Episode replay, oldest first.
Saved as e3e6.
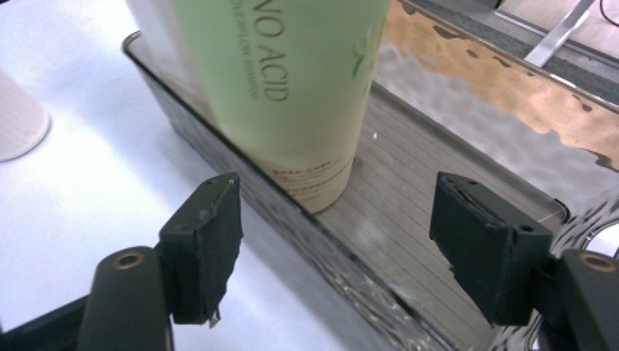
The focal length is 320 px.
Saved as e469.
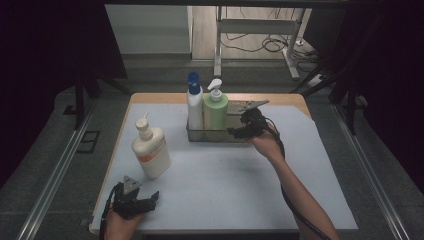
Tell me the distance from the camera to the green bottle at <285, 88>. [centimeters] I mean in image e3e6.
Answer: about 10.7 cm
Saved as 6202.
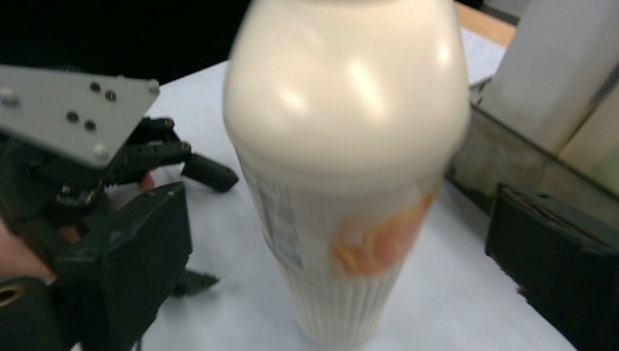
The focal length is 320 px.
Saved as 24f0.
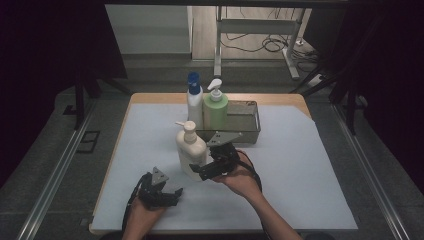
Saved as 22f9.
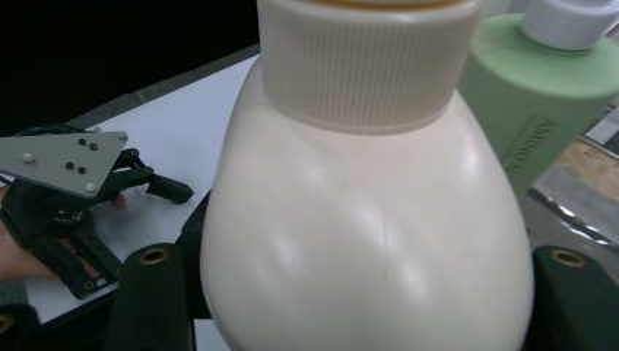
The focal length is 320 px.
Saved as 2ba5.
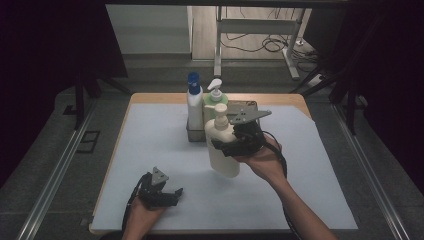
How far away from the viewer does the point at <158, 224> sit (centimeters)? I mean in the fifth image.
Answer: about 32.1 cm
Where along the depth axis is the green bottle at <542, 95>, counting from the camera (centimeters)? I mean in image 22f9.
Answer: about 15.0 cm
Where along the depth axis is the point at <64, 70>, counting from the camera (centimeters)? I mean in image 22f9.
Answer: about 115.4 cm
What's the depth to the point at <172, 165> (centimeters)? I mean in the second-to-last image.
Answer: about 36.6 cm
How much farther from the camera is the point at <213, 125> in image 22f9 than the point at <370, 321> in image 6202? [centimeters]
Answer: 25.2 cm
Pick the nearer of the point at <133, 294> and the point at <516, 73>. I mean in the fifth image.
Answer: the point at <133, 294>
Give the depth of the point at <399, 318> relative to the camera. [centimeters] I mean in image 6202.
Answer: about 19.6 cm
